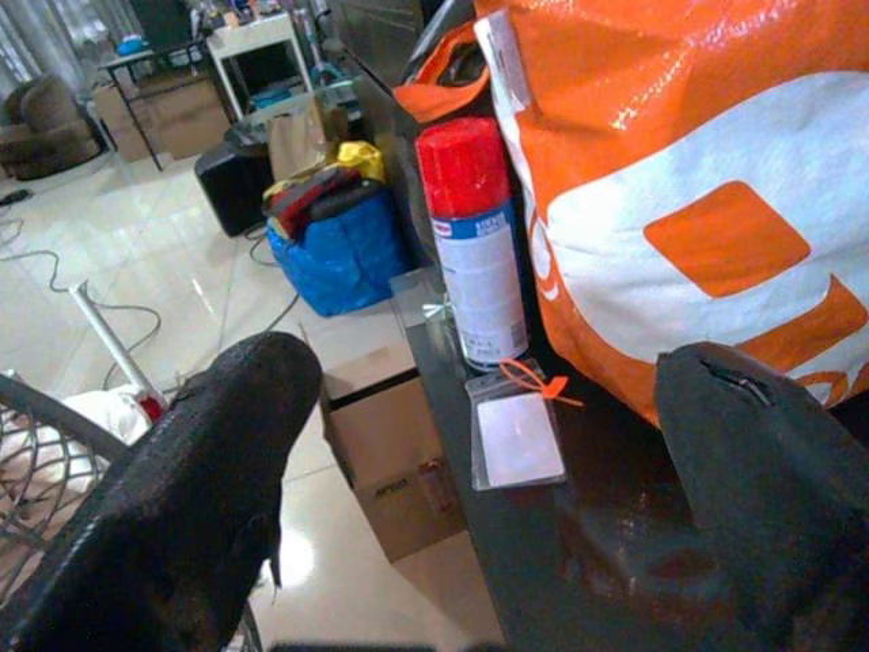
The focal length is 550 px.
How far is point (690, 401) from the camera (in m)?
0.086
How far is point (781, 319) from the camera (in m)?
0.281
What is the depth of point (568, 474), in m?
0.359
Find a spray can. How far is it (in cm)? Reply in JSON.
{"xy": [463, 163], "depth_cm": 35.1}
